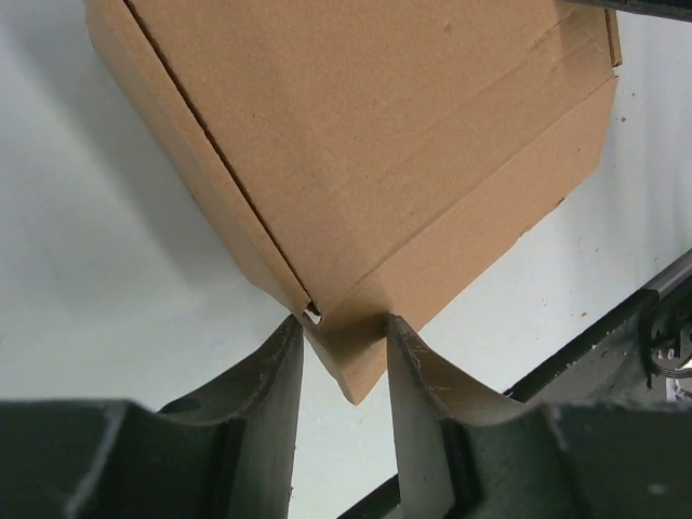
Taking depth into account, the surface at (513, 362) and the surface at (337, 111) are 20.7 cm apart.
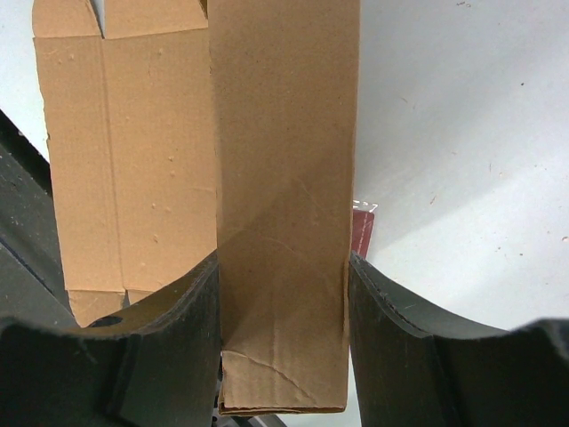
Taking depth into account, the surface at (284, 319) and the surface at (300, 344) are 1.2 cm apart.
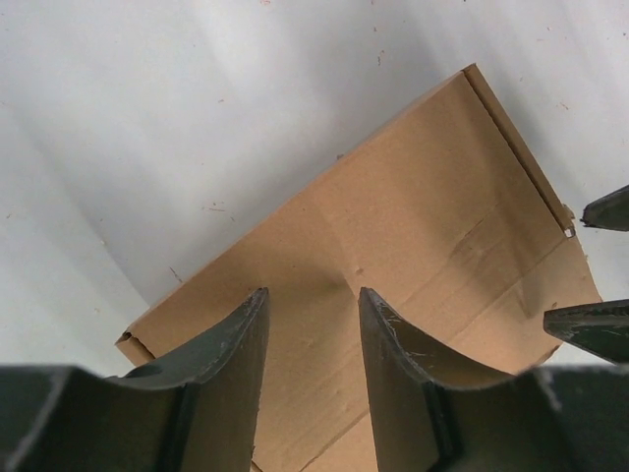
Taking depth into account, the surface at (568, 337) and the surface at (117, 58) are 23.8 cm apart.
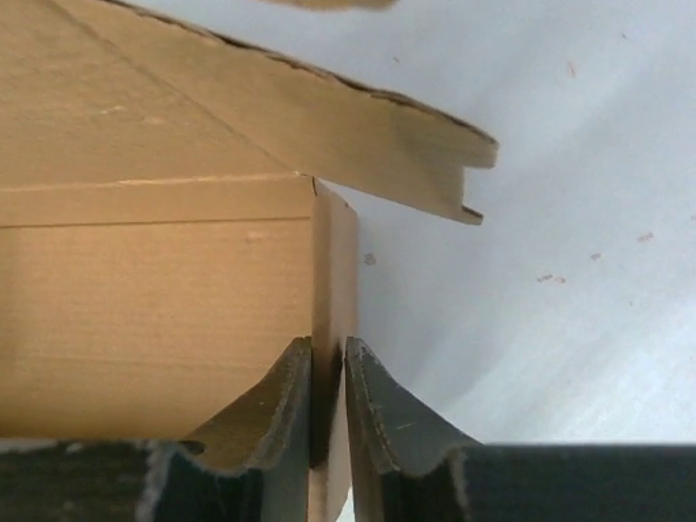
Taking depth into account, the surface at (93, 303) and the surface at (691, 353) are 21.0 cm apart.
